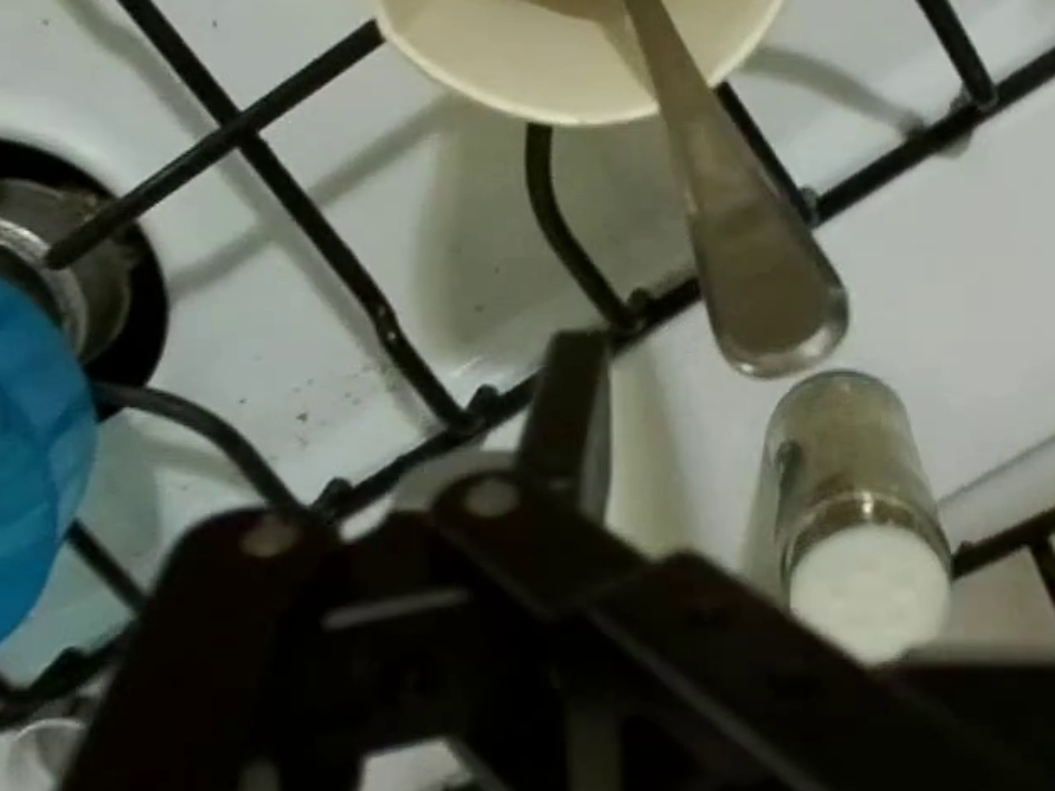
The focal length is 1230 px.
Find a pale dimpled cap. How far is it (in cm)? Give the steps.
Position in the image: (870, 574)
Edges: (812, 546), (938, 631)
Size in the image = √((938 - 812)² + (631 - 546)²) = 152 px
Actual size ≈ 3.8 cm
Distance = focal length × actual size / size in the image = 1230 × 3.8 / 152 = 30.8 cm
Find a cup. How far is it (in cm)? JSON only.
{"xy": [497, 5], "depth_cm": 27.7}
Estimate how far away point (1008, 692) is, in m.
0.092
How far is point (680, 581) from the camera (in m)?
0.095
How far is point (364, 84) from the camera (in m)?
0.370
